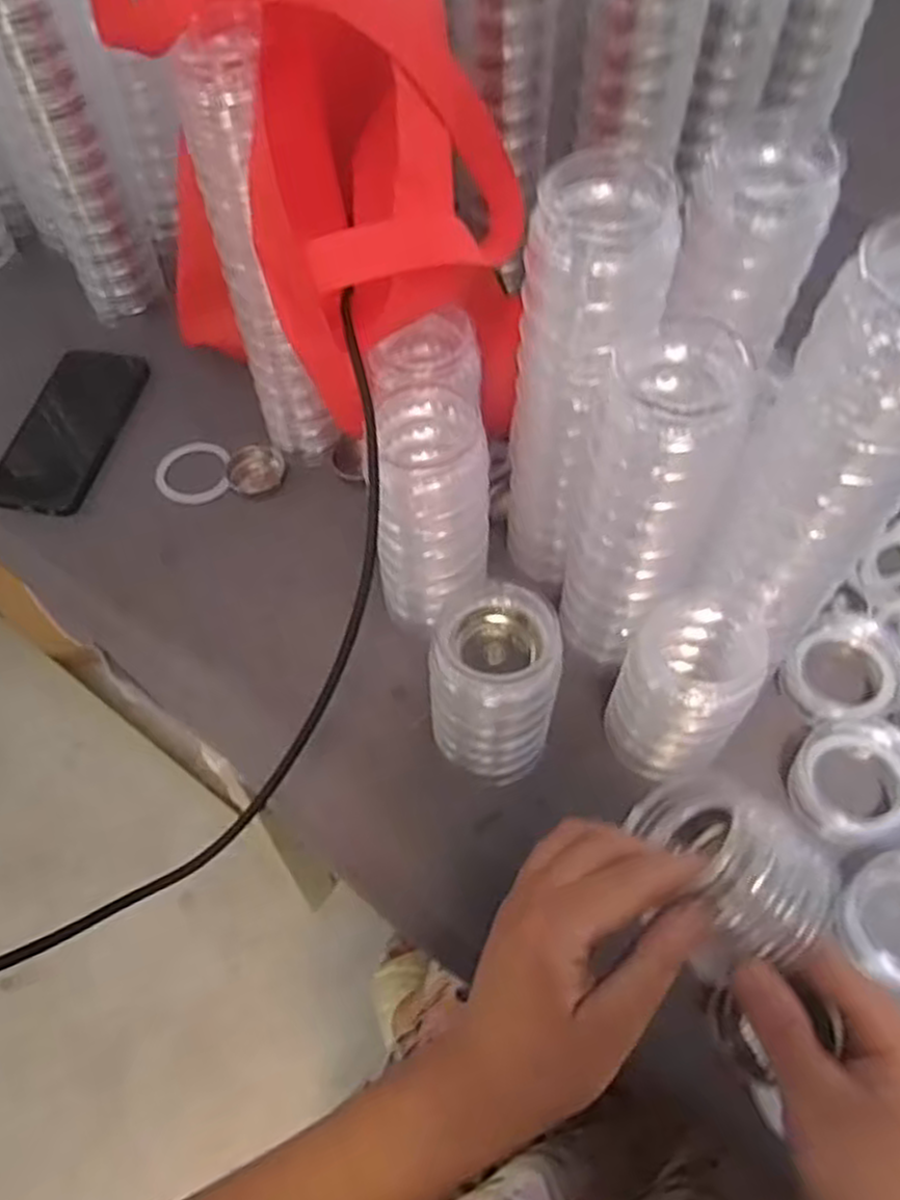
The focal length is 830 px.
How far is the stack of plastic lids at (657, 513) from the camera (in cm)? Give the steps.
Edges: (705, 320), (592, 661)
Actual size ≈ 19.3 cm
Size in pixels = √((705 − 592)² + (661 − 320)²) = 359 px
Distance = focal length × actual size / size in pixels = 830 × 19.3 / 359 = 44.6 cm
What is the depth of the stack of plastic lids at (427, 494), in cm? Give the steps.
Edges: (430, 385), (430, 628)
Actual size ≈ 14.7 cm
Size in pixels = 628 − 385 = 243 px
Distance = focal length × actual size / size in pixels = 830 × 14.7 / 243 = 50.2 cm
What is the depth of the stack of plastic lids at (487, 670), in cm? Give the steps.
Edges: (496, 581), (496, 783)
Actual size ≈ 11.3 cm
Size in pixels = 783 − 581 = 202 px
Distance = focal length × actual size / size in pixels = 830 × 11.3 / 202 = 46.4 cm
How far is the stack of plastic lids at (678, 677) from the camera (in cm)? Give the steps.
Edges: (740, 606), (630, 771)
Actual size ≈ 11.1 cm
Size in pixels = √((740 − 630)² + (771 − 606)²) = 198 px
Distance = focal length × actual size / size in pixels = 830 × 11.1 / 198 = 46.5 cm
